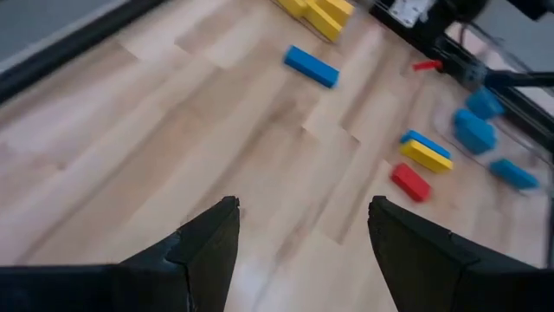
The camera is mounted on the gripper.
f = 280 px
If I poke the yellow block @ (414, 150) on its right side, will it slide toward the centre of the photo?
yes

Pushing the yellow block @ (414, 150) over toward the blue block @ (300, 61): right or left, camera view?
left

